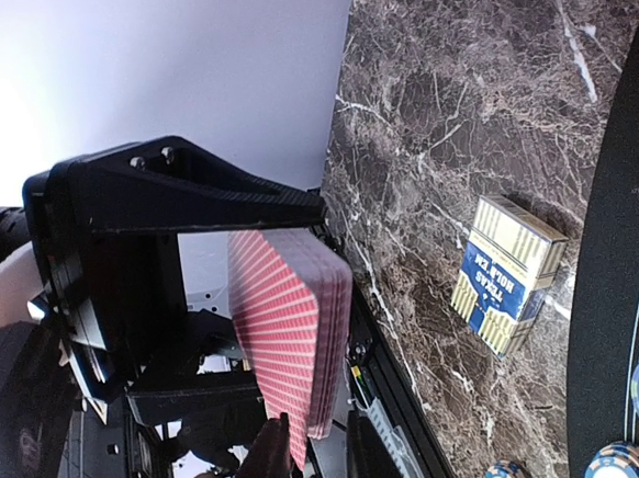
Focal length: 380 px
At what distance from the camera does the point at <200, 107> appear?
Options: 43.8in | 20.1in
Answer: 20.1in
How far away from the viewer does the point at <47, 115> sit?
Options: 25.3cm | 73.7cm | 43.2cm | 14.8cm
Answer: 43.2cm
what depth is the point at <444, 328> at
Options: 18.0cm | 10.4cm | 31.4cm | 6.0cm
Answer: 31.4cm
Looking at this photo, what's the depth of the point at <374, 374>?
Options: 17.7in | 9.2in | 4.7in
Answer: 17.7in
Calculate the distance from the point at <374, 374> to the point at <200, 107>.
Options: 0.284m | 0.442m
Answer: 0.442m
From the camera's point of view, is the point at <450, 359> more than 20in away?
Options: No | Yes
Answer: No
